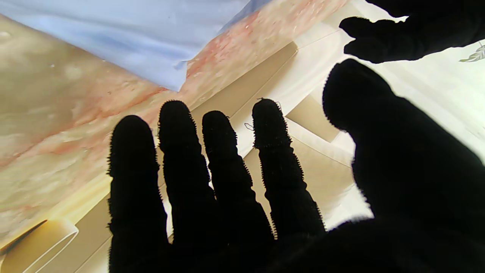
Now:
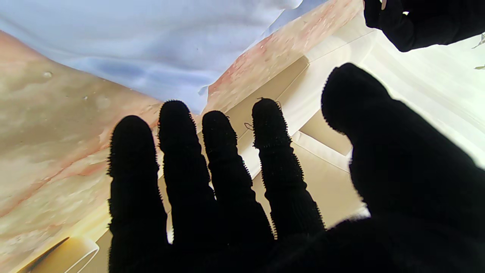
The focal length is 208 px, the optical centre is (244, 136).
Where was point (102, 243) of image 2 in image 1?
[82, 226]
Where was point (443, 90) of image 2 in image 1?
[428, 81]
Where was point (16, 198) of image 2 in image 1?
out of view
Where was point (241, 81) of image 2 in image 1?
[226, 63]
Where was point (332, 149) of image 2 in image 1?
[317, 136]
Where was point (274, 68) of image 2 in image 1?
[261, 52]
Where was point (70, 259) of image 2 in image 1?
[48, 241]
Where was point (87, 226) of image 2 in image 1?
[66, 209]
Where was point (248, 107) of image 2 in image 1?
[235, 92]
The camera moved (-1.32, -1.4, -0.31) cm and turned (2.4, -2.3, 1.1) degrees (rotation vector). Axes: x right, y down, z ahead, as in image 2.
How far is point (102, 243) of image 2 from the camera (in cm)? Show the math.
Match in image 1: (82, 226)
Lens distortion: small
Corrected for the turn = (82, 226) rotated by (-2.4, 2.3, -1.1) degrees = (94, 237)
Disparity in x = 94 - 102 = -8 px, too small to triangulate
Depth ≈ 37.4 cm
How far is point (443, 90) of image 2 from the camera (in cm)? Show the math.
Match in image 1: (428, 81)
Lens distortion: small
Corrected for the turn = (428, 81) rotated by (-2.4, 2.3, -1.1) degrees = (440, 85)
Disparity in y = 85 - 90 = -5 px, too small to triangulate
Depth ≈ 57.5 cm
